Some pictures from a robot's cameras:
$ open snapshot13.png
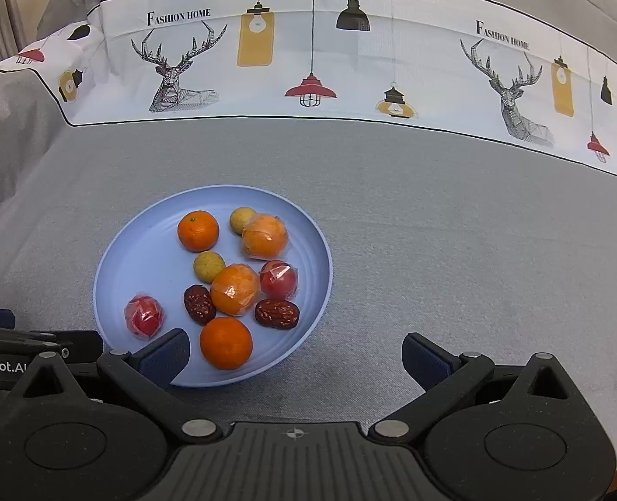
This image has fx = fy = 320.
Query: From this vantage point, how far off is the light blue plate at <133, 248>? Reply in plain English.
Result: Estimated at 0.276 m.
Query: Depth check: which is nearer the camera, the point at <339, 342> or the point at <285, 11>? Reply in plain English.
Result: The point at <339, 342>.
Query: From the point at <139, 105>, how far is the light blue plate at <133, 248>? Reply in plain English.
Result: That's roughly 0.356 m.
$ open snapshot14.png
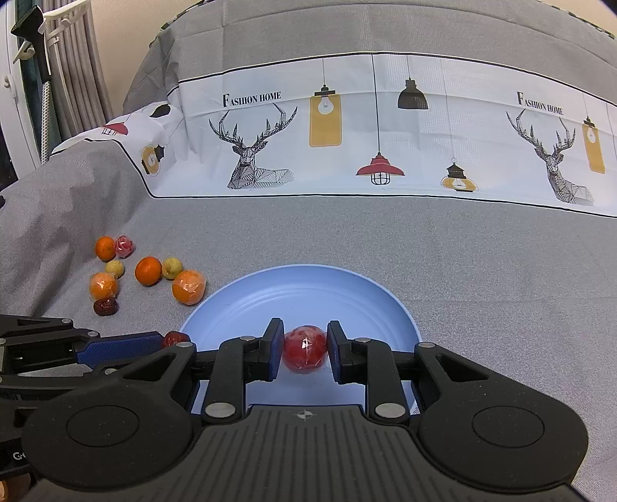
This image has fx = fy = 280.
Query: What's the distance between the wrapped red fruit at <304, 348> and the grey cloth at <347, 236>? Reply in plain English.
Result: I get 0.228 m.
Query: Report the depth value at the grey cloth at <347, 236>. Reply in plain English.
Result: I'd estimate 0.359 m.
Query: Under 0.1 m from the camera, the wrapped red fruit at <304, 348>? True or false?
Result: False.
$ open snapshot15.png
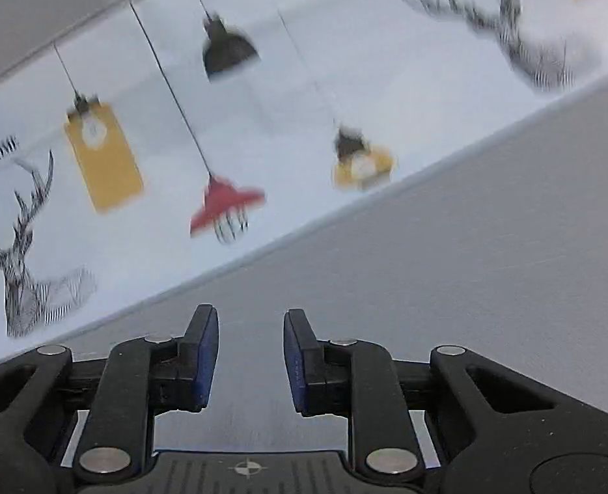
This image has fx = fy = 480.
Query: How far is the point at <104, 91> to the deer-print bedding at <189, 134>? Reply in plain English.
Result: Best guess: 0.107 m.
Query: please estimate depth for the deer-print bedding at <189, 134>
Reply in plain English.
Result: Depth: 0.482 m.
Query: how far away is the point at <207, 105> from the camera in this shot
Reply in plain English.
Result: 0.479 m, roughly.
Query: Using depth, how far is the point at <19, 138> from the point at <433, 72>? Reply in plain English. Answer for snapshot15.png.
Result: I get 0.461 m.
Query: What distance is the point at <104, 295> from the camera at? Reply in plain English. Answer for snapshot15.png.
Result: 0.450 m.
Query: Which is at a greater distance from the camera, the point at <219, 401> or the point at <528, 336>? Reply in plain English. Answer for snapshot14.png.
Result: Farther: the point at <528, 336>
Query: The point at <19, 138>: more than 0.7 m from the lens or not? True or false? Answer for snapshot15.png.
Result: False.
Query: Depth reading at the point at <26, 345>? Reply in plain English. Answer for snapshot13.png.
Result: 0.105 m.
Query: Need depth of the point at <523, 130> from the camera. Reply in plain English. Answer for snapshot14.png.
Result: Roughly 0.406 m.
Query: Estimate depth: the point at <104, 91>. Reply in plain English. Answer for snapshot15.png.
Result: It's 0.470 m away.
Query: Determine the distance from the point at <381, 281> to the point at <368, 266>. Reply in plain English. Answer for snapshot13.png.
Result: 0.019 m
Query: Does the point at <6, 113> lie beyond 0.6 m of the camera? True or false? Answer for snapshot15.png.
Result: False.
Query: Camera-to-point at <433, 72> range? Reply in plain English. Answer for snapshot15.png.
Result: The point at <433, 72> sits about 0.483 m away.
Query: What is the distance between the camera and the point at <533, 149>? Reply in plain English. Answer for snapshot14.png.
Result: The depth is 0.404 m.
